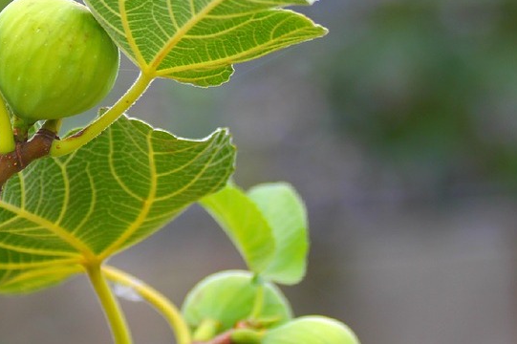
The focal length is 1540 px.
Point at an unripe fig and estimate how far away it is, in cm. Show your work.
Location: (50, 57)
Endpoints: (1, 11), (99, 101)
Apparent size = √((99 - 1)² + (101 - 11)²) = 133 px
Actual size ≈ 3.8 cm
Depth = focal length × actual size / apparent size = 1540 × 3.8 / 133 = 44.0 cm
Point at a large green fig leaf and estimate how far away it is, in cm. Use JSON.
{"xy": [67, 196], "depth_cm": 50.2}
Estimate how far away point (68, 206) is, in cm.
50.5
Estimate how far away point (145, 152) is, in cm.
48.7
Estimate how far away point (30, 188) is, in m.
0.49
